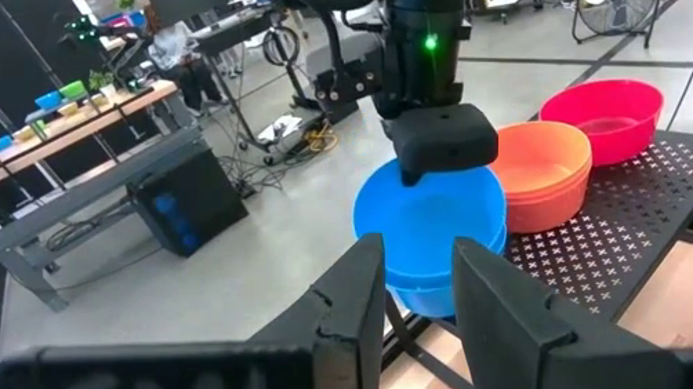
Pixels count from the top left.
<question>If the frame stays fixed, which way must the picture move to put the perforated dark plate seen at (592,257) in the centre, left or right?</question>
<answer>Left.</answer>
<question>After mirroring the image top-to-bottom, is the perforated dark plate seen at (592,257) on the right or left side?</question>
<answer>Right.</answer>
